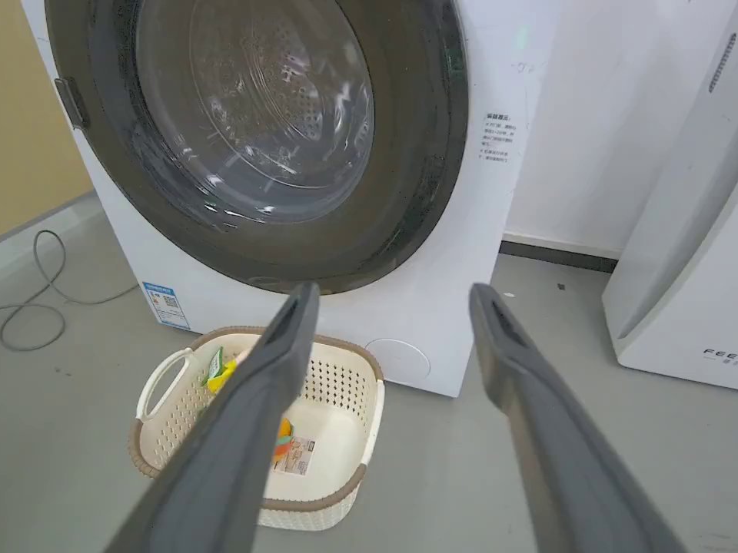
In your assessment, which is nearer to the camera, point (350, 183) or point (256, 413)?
point (256, 413)

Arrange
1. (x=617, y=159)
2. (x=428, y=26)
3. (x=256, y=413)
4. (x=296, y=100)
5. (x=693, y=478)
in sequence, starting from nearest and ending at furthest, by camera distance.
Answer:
(x=256, y=413) < (x=428, y=26) < (x=296, y=100) < (x=693, y=478) < (x=617, y=159)

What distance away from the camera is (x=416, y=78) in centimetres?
32.3

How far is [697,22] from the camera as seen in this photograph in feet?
2.01

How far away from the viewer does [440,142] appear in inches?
13.56

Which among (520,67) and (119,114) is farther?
(119,114)

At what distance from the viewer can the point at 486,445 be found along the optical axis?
2.000 ft

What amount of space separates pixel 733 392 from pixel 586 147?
566 mm

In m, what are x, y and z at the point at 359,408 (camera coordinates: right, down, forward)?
(-0.016, 0.214, 0.619)

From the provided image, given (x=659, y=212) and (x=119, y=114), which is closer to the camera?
(x=119, y=114)

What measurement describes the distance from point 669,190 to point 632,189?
0.730 feet

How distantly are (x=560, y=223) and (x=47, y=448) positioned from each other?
1.11 metres

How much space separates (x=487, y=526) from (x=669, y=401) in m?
0.43

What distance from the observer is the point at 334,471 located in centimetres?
57.2

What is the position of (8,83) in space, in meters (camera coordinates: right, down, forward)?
(-0.848, -0.455, 0.875)

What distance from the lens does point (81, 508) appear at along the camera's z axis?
1.765ft

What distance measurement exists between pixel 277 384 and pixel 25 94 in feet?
4.14

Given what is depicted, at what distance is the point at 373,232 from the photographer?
17.21 inches

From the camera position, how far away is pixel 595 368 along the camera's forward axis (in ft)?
2.38

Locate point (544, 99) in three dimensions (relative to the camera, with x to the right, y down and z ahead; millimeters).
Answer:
(365, -371, 761)

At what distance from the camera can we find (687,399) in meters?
0.66

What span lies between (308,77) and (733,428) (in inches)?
34.72

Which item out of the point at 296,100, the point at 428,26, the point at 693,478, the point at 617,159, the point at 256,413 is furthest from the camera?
the point at 617,159
